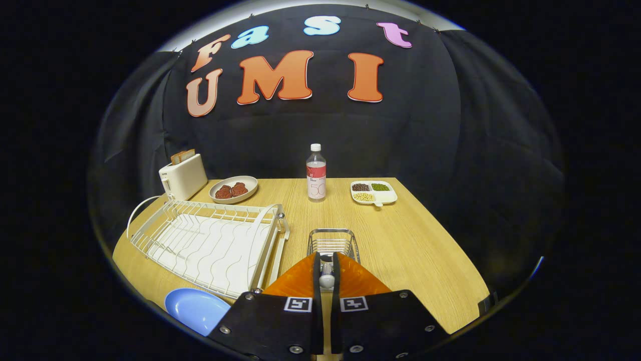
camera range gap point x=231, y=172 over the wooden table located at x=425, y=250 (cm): 46.0
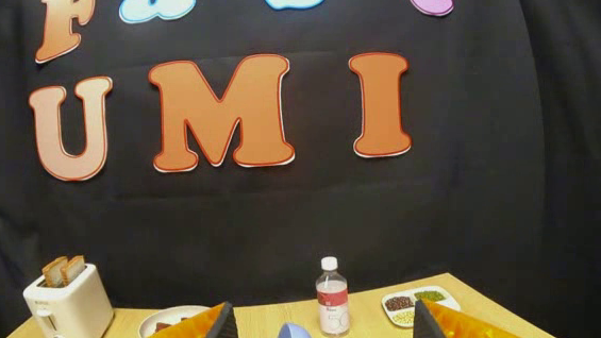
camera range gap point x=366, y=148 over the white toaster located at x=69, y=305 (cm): 36.8
